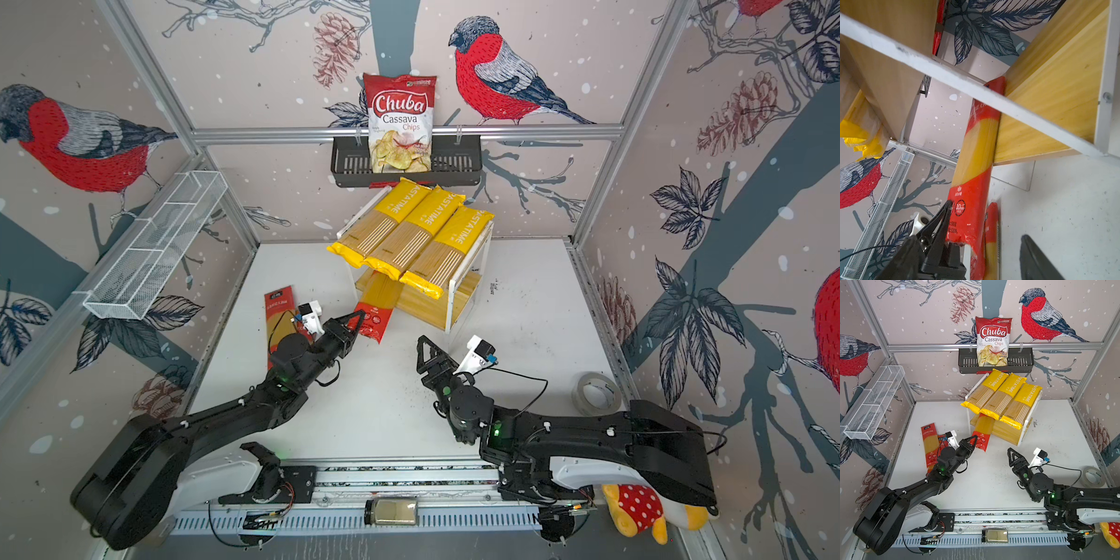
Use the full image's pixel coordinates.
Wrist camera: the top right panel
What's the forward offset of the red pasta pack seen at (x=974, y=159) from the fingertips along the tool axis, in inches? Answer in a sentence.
Only counting the approach direction, the red pasta pack seen at (x=974, y=159) is forward of the fingertip plane by 6.9 inches.
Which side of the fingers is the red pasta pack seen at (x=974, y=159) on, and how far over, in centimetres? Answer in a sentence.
Relative to the jaws, the side-to-side position of the red pasta pack seen at (x=974, y=159) is 1.2 centimetres to the right.
